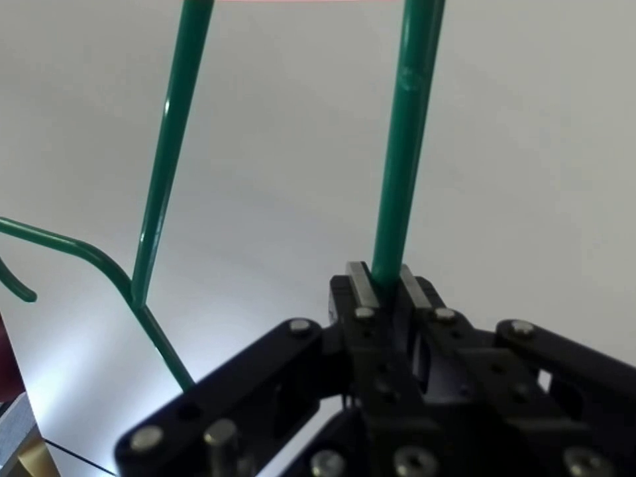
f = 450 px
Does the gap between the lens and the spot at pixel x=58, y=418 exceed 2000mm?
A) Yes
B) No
B

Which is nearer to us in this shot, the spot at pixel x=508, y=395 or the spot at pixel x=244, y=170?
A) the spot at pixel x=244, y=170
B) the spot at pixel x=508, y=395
B

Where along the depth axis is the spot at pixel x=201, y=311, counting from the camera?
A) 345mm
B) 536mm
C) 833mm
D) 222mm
B

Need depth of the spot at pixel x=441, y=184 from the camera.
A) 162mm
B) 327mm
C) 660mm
B

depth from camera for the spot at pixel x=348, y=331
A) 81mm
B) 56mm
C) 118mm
C

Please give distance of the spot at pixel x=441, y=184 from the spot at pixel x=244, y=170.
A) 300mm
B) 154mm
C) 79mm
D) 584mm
B

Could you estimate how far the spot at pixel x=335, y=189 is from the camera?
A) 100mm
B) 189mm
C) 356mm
C

